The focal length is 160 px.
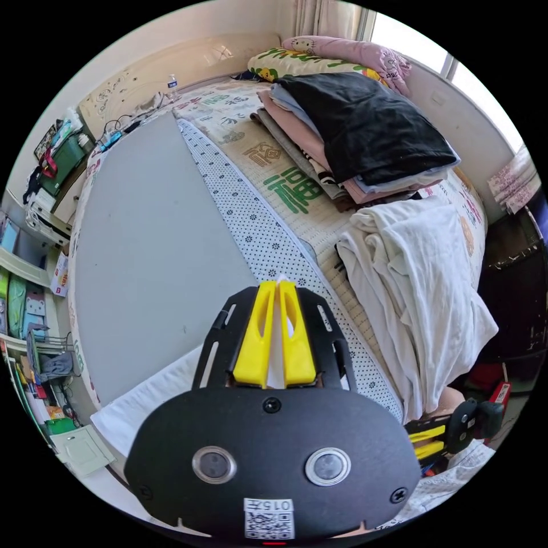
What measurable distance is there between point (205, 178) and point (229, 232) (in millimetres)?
162

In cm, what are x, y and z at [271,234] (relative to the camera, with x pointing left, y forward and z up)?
(0.7, 25.5, 7.3)

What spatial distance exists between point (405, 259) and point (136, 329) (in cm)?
42.4

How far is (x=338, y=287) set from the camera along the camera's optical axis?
24.4cm

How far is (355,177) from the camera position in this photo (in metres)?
0.222

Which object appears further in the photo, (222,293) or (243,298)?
(222,293)

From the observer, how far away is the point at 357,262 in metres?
0.221

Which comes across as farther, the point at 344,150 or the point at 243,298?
the point at 344,150

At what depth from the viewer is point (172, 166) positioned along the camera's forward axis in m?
0.305

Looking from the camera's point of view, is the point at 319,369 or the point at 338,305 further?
the point at 338,305

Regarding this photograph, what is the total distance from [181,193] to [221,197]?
0.100 metres

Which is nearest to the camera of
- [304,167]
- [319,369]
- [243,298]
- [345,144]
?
[319,369]

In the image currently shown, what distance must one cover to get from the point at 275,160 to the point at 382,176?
9.21 inches

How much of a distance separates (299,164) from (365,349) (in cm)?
36.6

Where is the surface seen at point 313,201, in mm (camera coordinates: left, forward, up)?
(-74, 287, 151)

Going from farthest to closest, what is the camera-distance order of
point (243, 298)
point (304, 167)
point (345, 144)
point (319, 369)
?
point (304, 167) → point (345, 144) → point (243, 298) → point (319, 369)

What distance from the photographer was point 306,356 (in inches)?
2.68

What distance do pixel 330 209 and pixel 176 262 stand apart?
11.71 inches

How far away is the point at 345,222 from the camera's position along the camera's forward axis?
276 millimetres

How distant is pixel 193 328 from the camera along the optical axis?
0.679ft

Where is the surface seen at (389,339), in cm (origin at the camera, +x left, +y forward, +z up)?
(-18.4, 20.9, -9.7)

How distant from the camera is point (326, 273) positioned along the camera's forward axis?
0.249m

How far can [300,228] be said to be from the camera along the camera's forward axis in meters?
0.268
